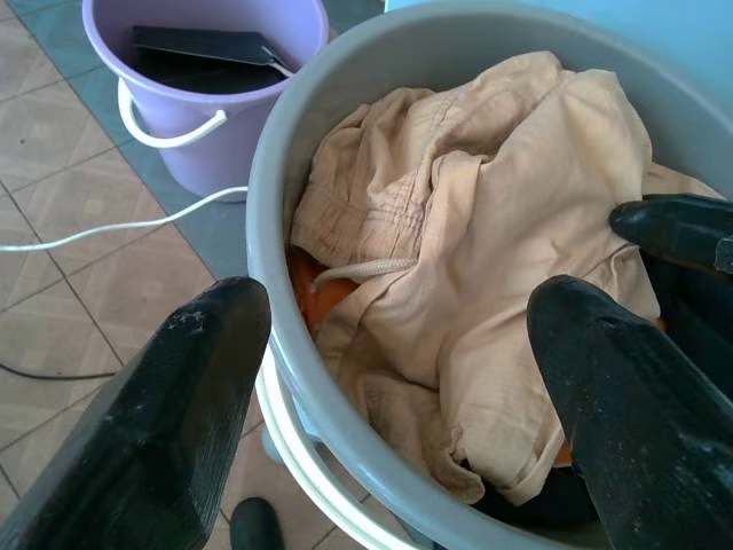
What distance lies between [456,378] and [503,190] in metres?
0.09

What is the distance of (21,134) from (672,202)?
3.291 ft

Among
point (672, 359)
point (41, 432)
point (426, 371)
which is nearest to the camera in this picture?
point (672, 359)

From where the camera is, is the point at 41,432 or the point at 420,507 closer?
the point at 420,507

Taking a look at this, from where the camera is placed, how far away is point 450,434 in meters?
0.20

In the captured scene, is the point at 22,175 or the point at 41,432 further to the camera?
the point at 22,175

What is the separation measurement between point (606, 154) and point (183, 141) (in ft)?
1.73

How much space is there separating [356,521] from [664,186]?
0.906 feet

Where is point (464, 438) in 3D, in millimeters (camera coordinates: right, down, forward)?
(40, 67, 191)

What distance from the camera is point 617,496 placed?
6.9cm

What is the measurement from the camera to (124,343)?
742mm

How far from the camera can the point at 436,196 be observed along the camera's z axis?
0.22 metres

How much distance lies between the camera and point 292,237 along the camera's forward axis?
0.845 feet

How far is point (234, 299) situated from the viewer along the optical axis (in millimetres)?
84

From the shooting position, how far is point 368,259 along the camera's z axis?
236mm

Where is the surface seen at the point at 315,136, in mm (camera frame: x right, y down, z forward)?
(-29, -76, 256)

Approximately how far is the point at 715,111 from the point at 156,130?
661 millimetres

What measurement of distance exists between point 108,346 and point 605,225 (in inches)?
29.18

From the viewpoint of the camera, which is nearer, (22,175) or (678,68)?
(678,68)

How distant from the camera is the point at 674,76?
0.30 m

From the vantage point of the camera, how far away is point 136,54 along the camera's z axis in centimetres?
66.1

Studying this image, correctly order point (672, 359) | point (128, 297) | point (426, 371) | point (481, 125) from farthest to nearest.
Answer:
point (128, 297), point (481, 125), point (426, 371), point (672, 359)

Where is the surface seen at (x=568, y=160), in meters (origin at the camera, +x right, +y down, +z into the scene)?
(0.105, -0.059, 0.241)
